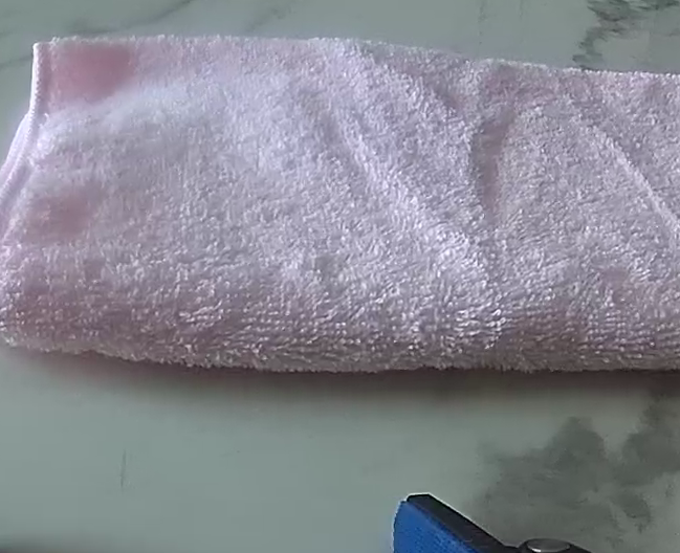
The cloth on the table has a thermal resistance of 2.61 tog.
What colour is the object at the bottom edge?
It is blue and black.
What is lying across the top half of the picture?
A folded towel
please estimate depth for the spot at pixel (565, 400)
19.7 cm
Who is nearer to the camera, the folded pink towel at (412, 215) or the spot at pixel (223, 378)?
The spot at pixel (223, 378)
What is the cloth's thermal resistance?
2.61 tog
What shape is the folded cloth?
It is roughly a long rectangle.
